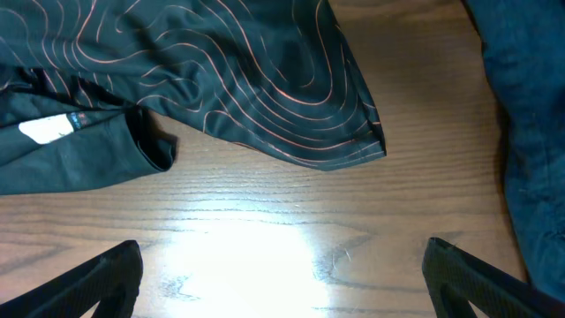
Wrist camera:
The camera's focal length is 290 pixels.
I'd like to know the vertical offset, gripper frame, from my fingers' line to the navy cloth near 521,25. [millimetres] Just the number. Positive means up.
73
Compute the x-y correction (end-effector frame, no approach) needed to point the gripper at the black fabric near 238,65. [millimetres] Just the number. Positive means left and up.
[35, 42]
Report fingertip-to-white label range. [millimetres] Just the number.
266
Tell me the distance from the camera to the black fabric near 238,65. [millimetres] Just the number.
238
Tool tip moves 70 mm along its heading. Still short of the navy cloth near 521,25 afterwards?
Yes.
Left or right of the gripper: the navy cloth near 521,25?
right
